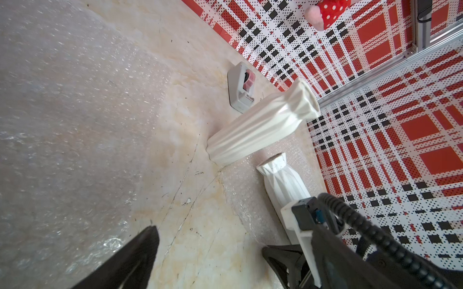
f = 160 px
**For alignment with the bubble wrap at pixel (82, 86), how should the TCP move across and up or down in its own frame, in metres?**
0.180 left, 0.056 up

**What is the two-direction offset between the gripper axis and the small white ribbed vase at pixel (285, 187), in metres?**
0.104 right, 0.136 down

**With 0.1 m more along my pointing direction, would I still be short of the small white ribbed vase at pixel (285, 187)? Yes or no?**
yes

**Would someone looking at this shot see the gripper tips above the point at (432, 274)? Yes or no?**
yes

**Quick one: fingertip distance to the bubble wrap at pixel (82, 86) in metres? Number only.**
0.234

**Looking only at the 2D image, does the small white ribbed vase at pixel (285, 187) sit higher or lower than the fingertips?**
higher

